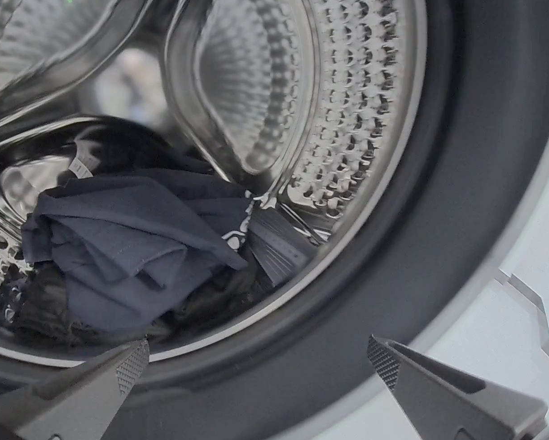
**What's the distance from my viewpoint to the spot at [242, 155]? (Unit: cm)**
Somewhere near 32.7 cm.

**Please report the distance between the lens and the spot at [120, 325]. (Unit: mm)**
It's 138 mm away.

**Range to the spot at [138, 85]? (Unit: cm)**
Looks like 20.2 cm.

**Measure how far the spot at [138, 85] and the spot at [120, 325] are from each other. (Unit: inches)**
About 9.2 in, straight-line.

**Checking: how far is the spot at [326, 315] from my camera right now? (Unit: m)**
Its depth is about 0.136 m.

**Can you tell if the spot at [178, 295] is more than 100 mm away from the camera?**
yes

